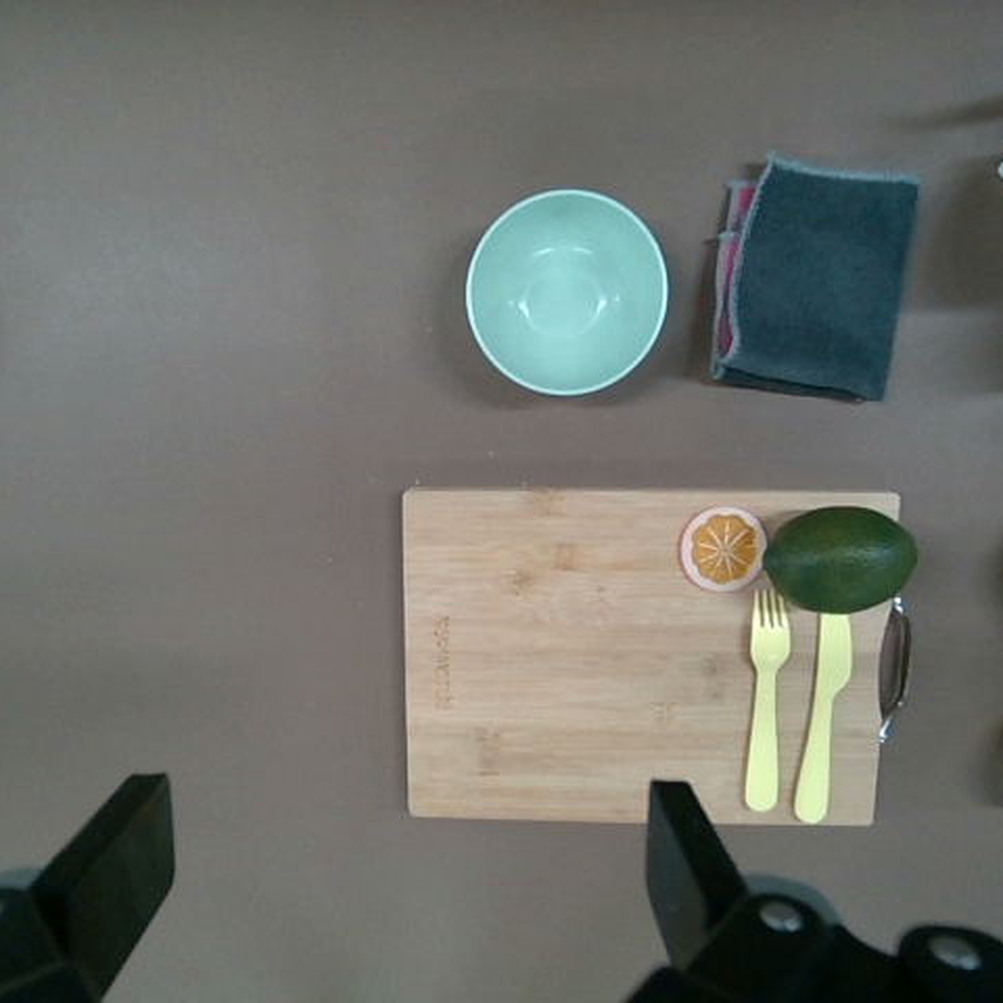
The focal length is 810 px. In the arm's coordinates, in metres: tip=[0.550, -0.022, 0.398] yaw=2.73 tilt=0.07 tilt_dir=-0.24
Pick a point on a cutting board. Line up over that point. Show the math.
Cutting board: at (575, 673)
Going straight down, the gripper lands at: (489, 518)
Gap right in the image: about 0.059 m
Gap up in the image: about -0.110 m
Image right, in the arm's axes = (cos(yaw), sin(yaw)) = (cos(2.73), sin(2.73)) = (-0.916, 0.400)
Image up, in the arm's axes = (-sin(yaw), cos(yaw)) = (-0.400, -0.916)
Move = gap right * image right + gap up * image up = 0.059 * (-0.916, 0.400) + (-0.110) * (-0.400, -0.916) = (-0.010, 0.124) m
Goal = tip + move = (0.550, -0.022) + (-0.010, 0.124) = (0.540, 0.102) m
Distance to move = sqrt((-0.010)^2 + 0.124^2) = 0.124 m
Lined up to begin with (within 0.02 m)? 0.124 >= 0.02, so no
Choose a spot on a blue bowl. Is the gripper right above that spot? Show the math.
Blue bowl: at (565, 281)
Going straight down, the gripper lands at: (489, 518)
Gap right in the image: about 0.050 m
Gap up in the image: about 0.157 m
Image right, in the arm's axes = (cos(yaw), sin(yaw)) = (cos(2.73), sin(2.73)) = (-0.916, 0.400)
Image up, in the arm's axes = (-sin(yaw), cos(yaw)) = (-0.400, -0.916)
Move = gap right * image right + gap up * image up = 0.050 * (-0.916, 0.400) + 0.157 * (-0.400, -0.916) = (-0.109, -0.124) m
Goal = tip + move = (0.550, -0.022) + (-0.109, -0.124) = (0.441, -0.146) m
Distance to move = sqrt((-0.109)^2 + (-0.124)^2) = 0.165 m
Lined up (within 0.02 m)? 0.165 >= 0.02, so no
